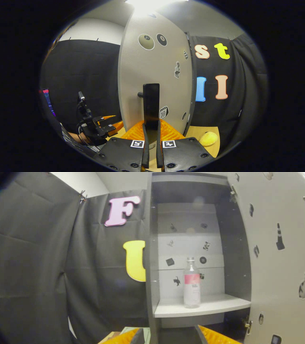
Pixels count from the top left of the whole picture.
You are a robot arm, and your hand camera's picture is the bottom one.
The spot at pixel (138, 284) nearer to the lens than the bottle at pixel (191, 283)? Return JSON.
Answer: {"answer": false}
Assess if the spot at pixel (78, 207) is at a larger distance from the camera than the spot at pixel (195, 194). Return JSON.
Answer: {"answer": true}
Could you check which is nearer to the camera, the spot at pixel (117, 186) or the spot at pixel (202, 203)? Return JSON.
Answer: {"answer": "spot at pixel (202, 203)"}
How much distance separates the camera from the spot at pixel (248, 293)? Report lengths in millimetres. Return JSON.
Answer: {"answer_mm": 375}
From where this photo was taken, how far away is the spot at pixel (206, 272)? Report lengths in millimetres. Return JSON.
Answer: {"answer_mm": 647}
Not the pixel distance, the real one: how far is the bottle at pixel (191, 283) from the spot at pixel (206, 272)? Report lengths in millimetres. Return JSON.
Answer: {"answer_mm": 266}
